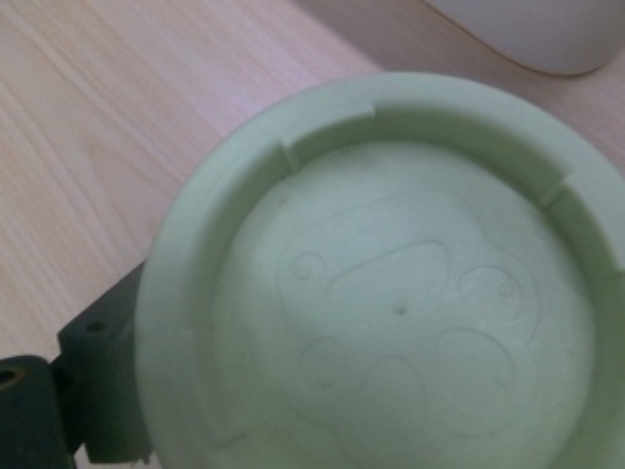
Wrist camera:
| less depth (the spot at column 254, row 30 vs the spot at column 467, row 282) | The spot at column 467, row 282. |
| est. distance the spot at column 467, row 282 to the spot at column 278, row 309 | 3.0 centimeters. |
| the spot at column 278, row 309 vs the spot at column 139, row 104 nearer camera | The spot at column 278, row 309. |
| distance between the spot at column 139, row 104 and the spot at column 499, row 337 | 15.6 centimeters. |
